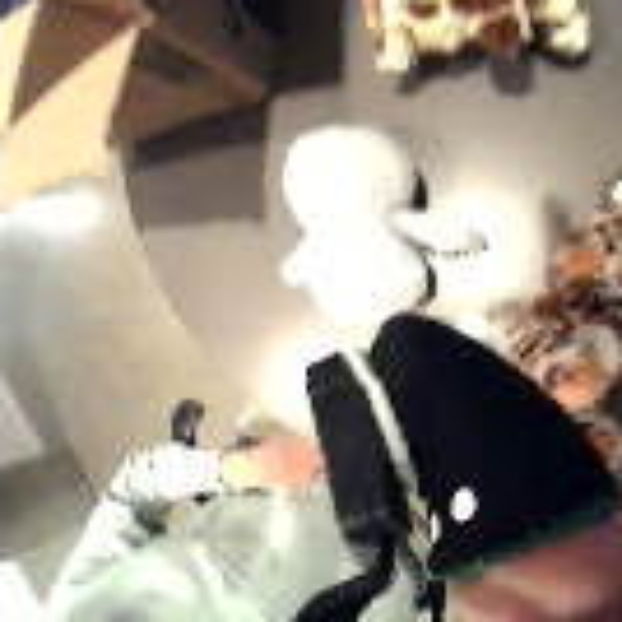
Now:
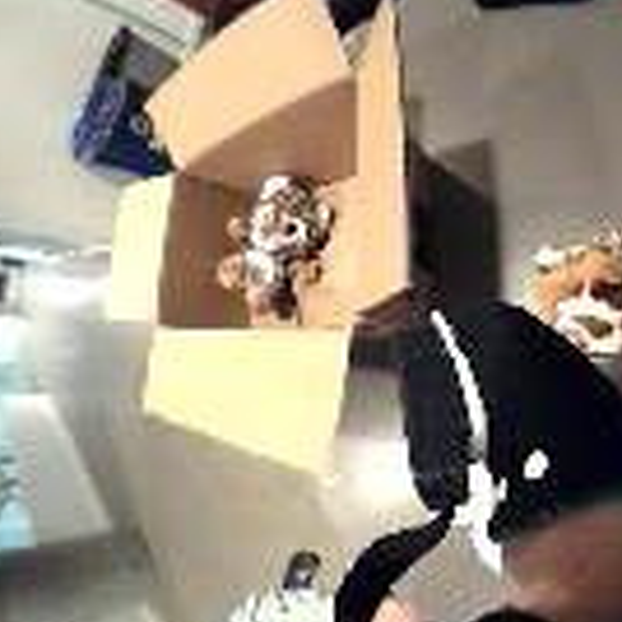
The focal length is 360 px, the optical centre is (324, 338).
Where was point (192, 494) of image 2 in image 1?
[114, 404]
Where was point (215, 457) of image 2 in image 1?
[133, 362]
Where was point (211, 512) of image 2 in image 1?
[133, 422]
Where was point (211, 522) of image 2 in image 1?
[133, 431]
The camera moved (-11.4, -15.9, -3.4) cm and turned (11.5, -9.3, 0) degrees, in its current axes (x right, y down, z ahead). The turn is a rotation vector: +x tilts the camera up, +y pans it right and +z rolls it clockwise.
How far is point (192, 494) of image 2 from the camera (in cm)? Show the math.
Same point in image 1: (114, 404)
Lens distortion: too large to triangulate
Depth by eye ≈ 192.5 cm
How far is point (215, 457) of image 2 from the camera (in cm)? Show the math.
Same point in image 1: (133, 362)
Lens distortion: too large to triangulate
Depth by eye ≈ 180.1 cm
